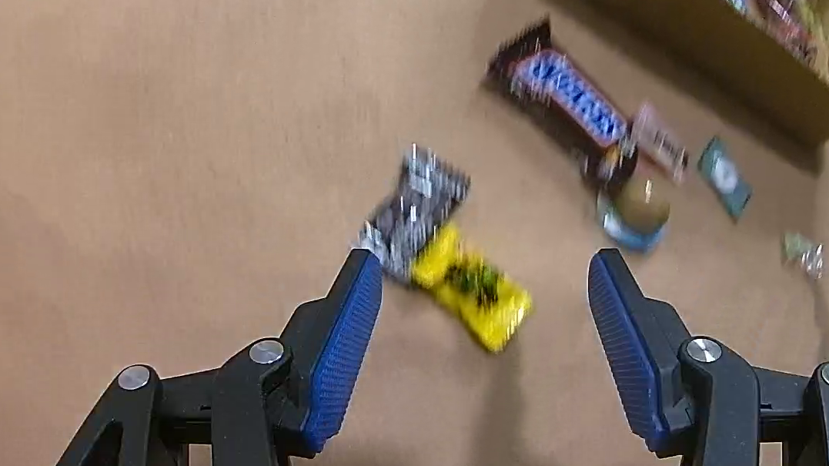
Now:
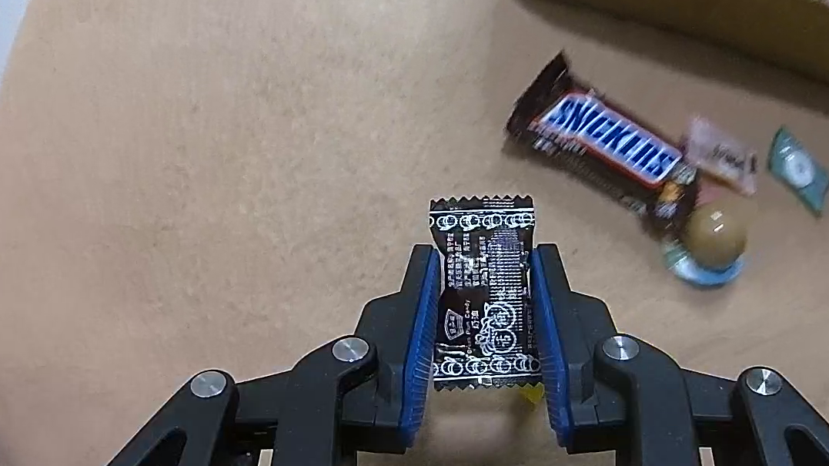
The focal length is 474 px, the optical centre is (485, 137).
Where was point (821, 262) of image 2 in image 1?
[731, 261]
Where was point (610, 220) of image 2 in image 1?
[556, 167]
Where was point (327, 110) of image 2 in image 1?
[336, 14]
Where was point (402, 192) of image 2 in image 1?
[387, 98]
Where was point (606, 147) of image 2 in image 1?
[569, 103]
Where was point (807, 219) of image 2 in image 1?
[724, 219]
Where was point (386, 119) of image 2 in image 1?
[386, 34]
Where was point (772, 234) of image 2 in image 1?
[692, 223]
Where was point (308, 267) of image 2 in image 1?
[288, 142]
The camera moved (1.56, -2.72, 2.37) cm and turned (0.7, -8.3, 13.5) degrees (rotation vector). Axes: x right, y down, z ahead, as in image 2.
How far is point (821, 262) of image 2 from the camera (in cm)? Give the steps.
Same point in image 1: (731, 261)
Lens distortion: too large to triangulate
Estimated depth ≈ 18.2 cm
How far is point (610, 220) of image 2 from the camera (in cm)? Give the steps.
Same point in image 1: (556, 167)
Lens distortion: small
Without the rotation = (556, 167) rotated by (-0.7, 8.3, -13.5) degrees = (634, 148)
Shift in y = 148 - 220 = -72 px
Pixels from centre = 148 - 137 = 11 px
Depth = (focal length × move down - pixels from centre × move ahead) / shift = (474 × (-2.72) - 11 × 2.37) / (-72) = (-1289.28 - 26.07) / (-72) = -1315.35 / (-72) = 18.3 cm
